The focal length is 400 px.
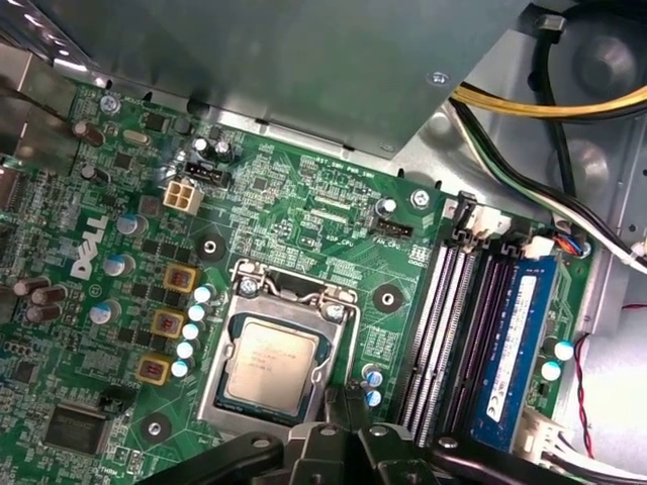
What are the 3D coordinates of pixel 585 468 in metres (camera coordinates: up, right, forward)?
(-0.073, 0.087, 0.131)

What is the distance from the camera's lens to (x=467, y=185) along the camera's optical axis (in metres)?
0.18

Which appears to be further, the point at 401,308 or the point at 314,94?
the point at 401,308

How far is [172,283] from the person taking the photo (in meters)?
0.15

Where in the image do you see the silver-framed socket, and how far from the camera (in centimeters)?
(225,401), 15.6 centimeters

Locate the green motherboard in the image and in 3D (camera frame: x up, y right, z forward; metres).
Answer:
[303, 217], at (0.012, -0.008, 0.165)

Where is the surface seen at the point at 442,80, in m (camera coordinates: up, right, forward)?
(0.043, 0.030, 0.102)

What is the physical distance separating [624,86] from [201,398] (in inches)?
9.23

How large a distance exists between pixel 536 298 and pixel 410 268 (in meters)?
0.05

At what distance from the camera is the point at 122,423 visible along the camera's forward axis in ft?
0.52

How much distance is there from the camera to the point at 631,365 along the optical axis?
182 millimetres

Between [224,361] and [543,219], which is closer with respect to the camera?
[224,361]

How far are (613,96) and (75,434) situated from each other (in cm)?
27.6

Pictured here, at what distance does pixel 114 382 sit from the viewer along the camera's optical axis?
0.16 m

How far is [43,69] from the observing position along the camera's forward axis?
14.2 centimetres

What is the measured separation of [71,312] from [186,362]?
0.05 m

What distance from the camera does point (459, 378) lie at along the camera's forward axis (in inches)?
6.28

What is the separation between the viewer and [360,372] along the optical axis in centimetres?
16.3
